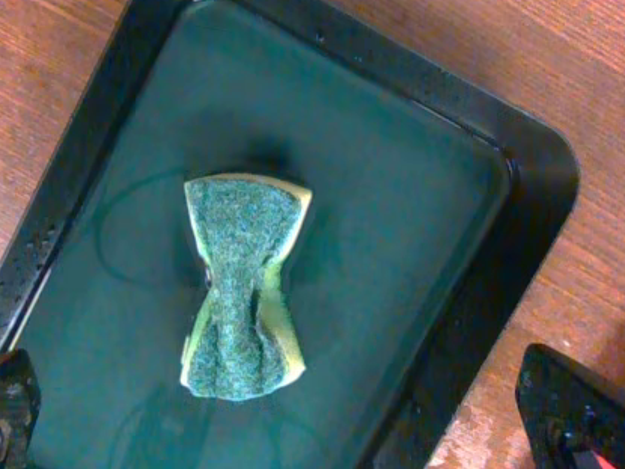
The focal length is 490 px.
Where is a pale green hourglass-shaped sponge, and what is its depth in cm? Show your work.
Position in the image: (241, 359)
Edge pixels: (243, 400), (248, 176)
Size in pixels = sqrt((248 - 243)^2 + (400 - 176)^2) = 224 px
Physical size: about 9.6 cm
Depth = focal length * physical size / size in pixels = 490 * 9.6 / 224 = 21.0 cm
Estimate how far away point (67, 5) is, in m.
0.222
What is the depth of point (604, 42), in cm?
23.5
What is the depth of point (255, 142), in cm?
22.6
